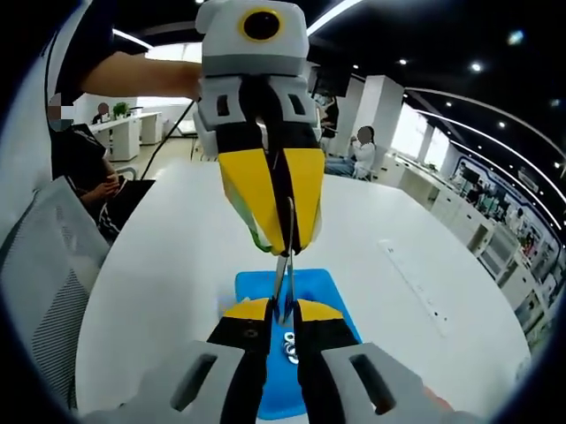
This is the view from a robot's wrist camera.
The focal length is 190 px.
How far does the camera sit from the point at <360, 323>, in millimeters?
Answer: 228 millimeters
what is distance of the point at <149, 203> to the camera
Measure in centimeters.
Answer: 35.2 centimeters
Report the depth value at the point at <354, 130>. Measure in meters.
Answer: 3.925 meters
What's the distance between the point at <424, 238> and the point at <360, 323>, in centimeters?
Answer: 46.1 centimeters
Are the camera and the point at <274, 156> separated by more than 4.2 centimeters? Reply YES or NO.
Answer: YES
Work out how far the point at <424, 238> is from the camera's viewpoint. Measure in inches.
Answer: 19.8 inches
